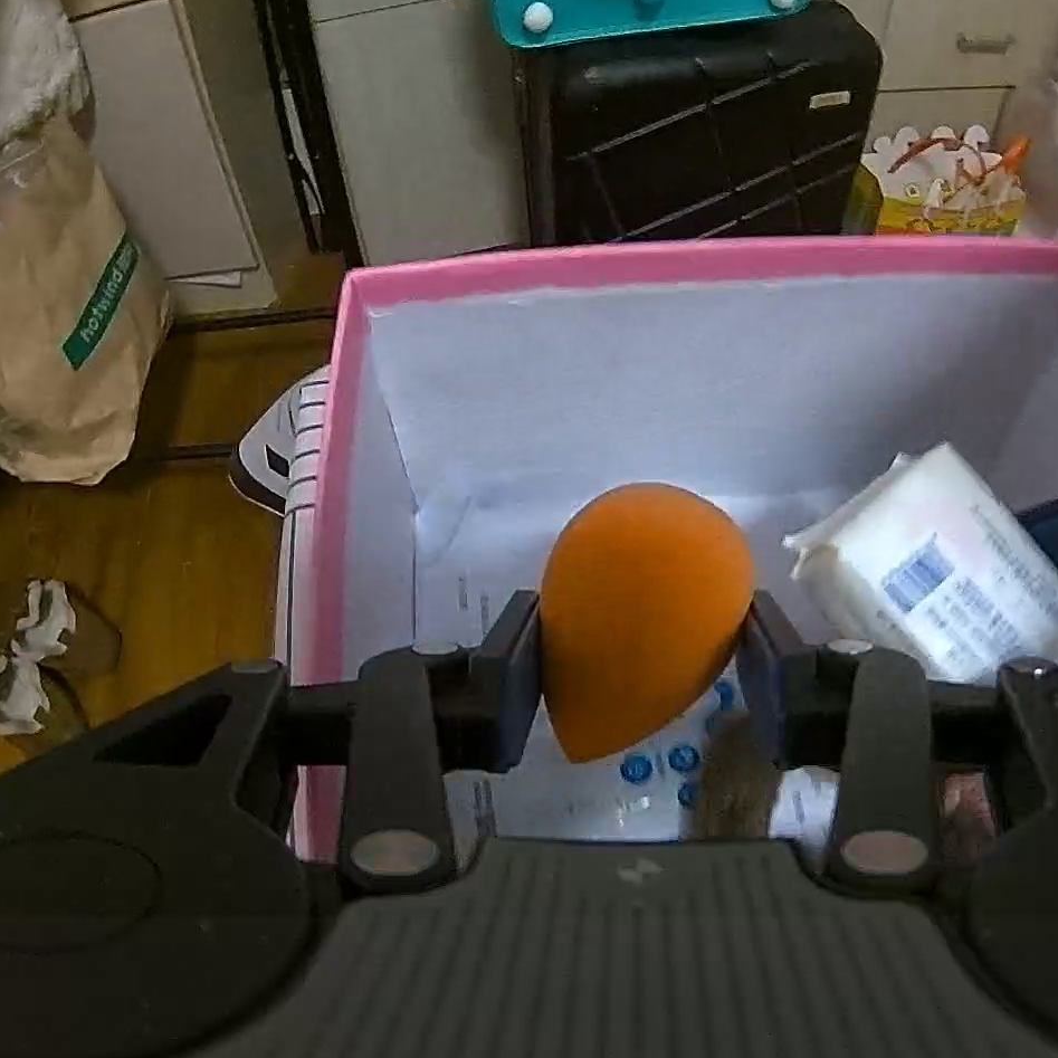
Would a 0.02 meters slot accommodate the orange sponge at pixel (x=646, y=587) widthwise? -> No.
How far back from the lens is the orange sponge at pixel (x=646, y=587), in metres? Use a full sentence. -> The estimated depth of the orange sponge at pixel (x=646, y=587) from the camera is 0.135 meters.
